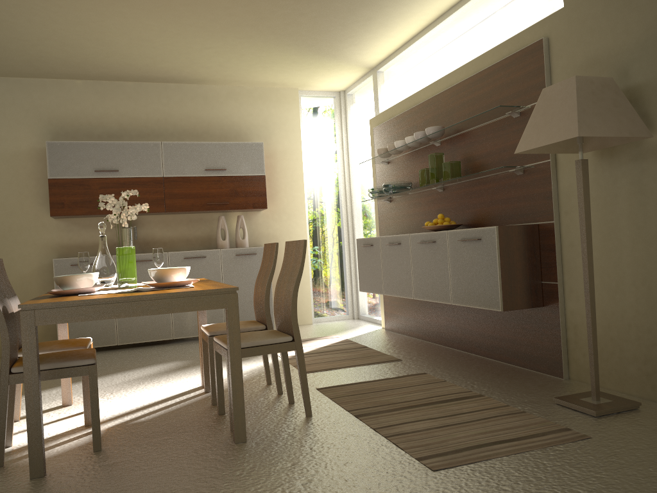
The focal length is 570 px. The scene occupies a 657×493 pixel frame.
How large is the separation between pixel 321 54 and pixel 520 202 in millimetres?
2971

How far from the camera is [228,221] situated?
6.87m

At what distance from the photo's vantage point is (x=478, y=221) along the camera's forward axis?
455 cm

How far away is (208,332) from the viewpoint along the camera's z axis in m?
3.65

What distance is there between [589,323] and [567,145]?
41.9 inches

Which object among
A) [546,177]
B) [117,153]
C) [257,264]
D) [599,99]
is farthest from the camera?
[257,264]

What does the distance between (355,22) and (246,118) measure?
2.22 metres

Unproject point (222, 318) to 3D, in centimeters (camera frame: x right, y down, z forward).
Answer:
(-120, 82, 649)

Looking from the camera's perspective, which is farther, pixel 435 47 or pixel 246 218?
pixel 246 218

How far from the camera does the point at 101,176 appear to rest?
6.09 m

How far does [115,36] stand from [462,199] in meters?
3.45

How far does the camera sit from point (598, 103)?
116 inches

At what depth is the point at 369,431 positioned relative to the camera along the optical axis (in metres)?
2.95

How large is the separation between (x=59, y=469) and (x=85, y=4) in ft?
11.6

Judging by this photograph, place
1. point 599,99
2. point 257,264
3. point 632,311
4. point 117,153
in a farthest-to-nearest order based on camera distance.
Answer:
point 257,264 > point 117,153 > point 632,311 > point 599,99

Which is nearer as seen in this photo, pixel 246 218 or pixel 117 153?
pixel 117 153

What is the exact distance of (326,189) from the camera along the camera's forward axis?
7423mm

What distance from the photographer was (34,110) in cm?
620

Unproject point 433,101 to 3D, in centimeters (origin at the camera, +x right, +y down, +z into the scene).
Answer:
(94, -130, 510)

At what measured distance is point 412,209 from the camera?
18.4 feet

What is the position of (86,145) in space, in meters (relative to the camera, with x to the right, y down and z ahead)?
(-2.57, -1.07, 6.05)

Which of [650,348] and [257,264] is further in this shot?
[257,264]

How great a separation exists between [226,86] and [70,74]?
1.72 metres
